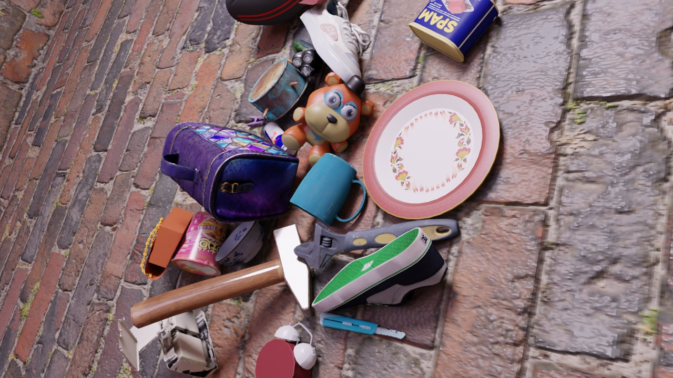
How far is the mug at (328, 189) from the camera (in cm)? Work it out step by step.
Edges: (305, 175), (362, 210)
Real size across the view ~ 11.1 cm
Apparent size = sqrt((362 - 305)**2 + (210 - 175)**2) = 67 px
Focal length ~ 480 px
Depth = focal length * real size / apparent size = 480 * 11.1 / 67 = 79.5 cm
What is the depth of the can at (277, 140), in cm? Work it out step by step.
Edges: (267, 123), (293, 154)
Real size across the view ~ 8.1 cm
Apparent size = sqrt((293 - 267)**2 + (154 - 123)**2) = 40 px
Depth = focal length * real size / apparent size = 480 * 8.1 / 40 = 97.2 cm
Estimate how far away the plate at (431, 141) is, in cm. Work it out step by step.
Edges: (432, 81), (432, 217)
Real size across the view ~ 20.9 cm
Apparent size = 217 - 81 = 136 px
Depth = focal length * real size / apparent size = 480 * 20.9 / 136 = 73.8 cm
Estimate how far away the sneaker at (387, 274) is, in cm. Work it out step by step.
Edges: (316, 311), (435, 246)
Real size across the view ~ 19.4 cm
Apparent size = sqrt((435 - 316)**2 + (311 - 246)**2) = 136 px
Depth = focal length * real size / apparent size = 480 * 19.4 / 136 = 68.5 cm
